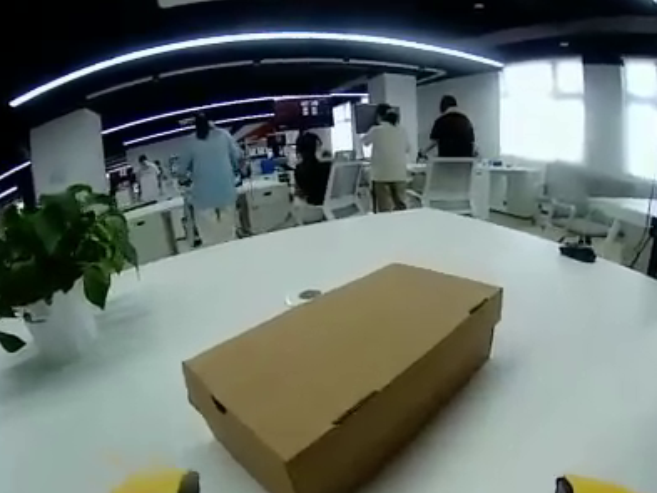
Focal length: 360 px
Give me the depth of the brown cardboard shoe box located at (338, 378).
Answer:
about 23.7 cm
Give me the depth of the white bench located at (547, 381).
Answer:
about 31.3 cm
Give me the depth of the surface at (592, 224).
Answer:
about 227.5 cm
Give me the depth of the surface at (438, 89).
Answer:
about 587.3 cm
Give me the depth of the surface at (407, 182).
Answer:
about 343.1 cm
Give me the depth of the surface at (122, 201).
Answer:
about 492.0 cm
